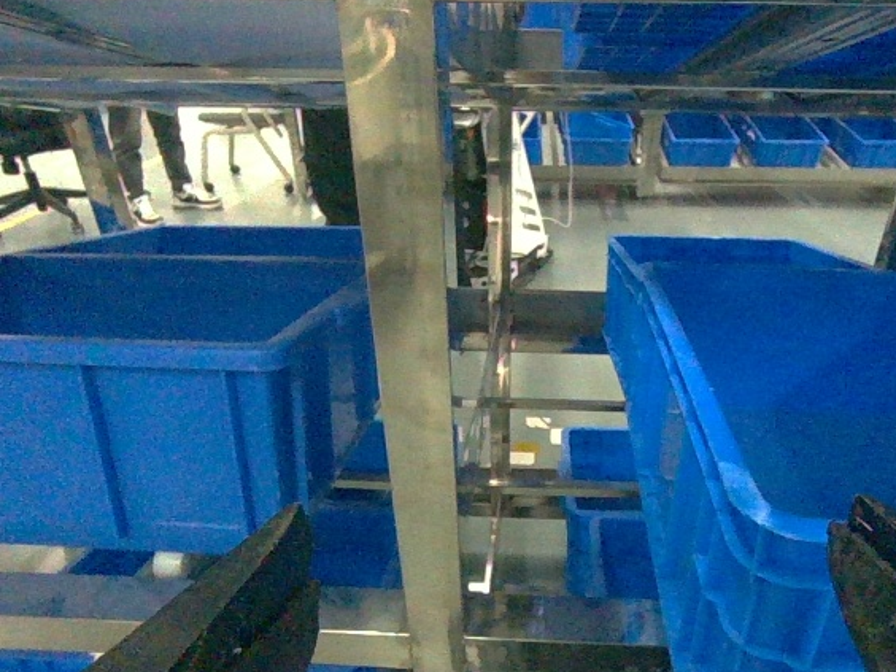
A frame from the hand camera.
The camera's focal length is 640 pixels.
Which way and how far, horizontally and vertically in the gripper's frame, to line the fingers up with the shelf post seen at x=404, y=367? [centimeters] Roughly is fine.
left by 7 cm / down by 10 cm
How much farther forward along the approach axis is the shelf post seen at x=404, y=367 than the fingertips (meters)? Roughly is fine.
0.21 m
